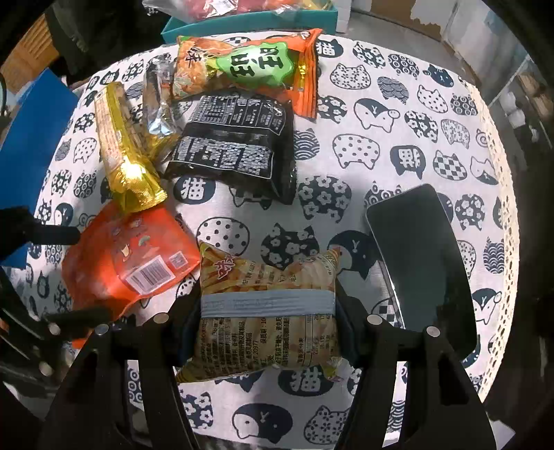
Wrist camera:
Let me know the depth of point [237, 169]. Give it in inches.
5.6in
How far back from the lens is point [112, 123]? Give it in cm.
14.4cm
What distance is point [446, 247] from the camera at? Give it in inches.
4.9in
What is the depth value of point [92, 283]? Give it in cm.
11.9cm
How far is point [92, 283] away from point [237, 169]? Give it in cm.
14.5cm
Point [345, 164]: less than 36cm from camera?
yes
